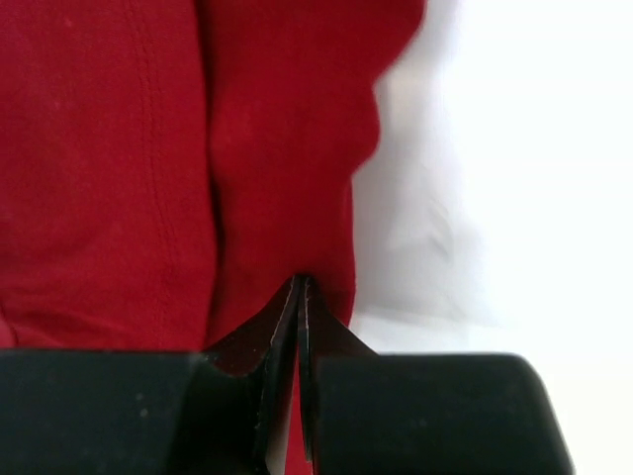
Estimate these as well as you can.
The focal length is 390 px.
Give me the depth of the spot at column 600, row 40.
0.094 m.
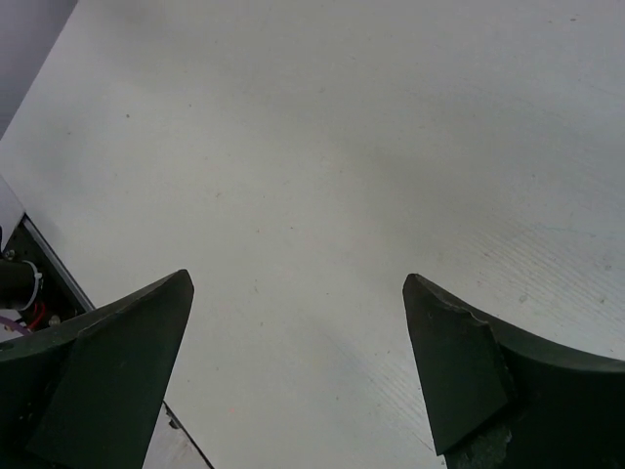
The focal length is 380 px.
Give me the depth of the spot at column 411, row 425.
0.289 m.
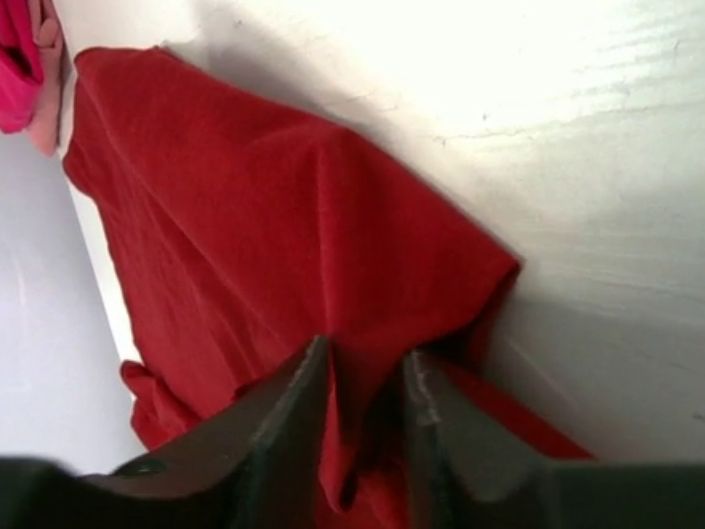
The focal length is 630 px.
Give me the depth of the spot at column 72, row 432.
0.866 m.
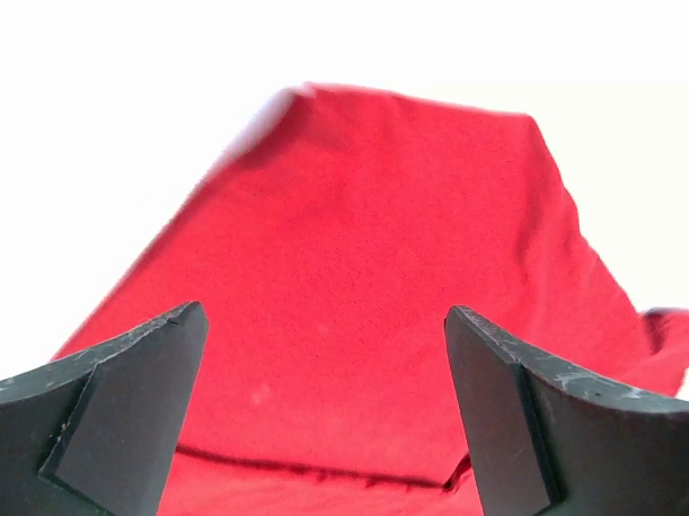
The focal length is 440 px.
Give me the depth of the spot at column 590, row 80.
0.232 m.
